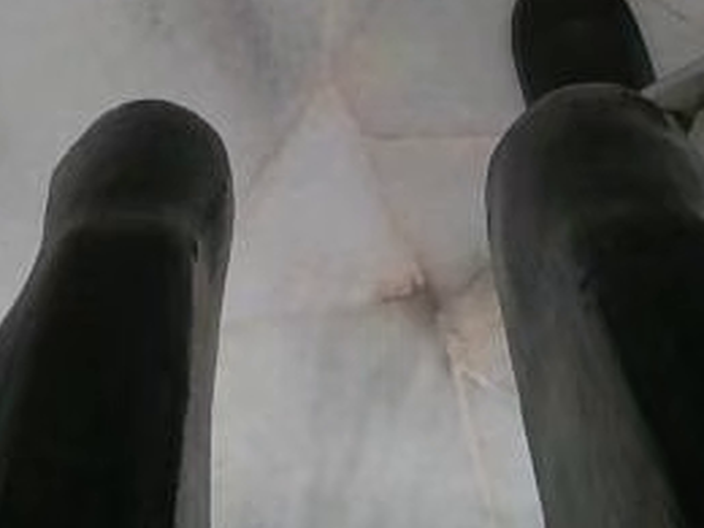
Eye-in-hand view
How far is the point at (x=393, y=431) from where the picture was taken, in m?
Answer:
It's about 0.663 metres away.
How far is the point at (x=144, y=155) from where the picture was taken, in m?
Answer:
It's about 0.090 metres away.
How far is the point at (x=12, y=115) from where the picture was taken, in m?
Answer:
It's about 0.628 metres away.
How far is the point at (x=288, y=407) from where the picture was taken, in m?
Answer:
It's about 0.664 metres away.
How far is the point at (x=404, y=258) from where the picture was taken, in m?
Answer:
It's about 0.632 metres away.
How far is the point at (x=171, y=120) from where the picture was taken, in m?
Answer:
It's about 0.098 metres away.
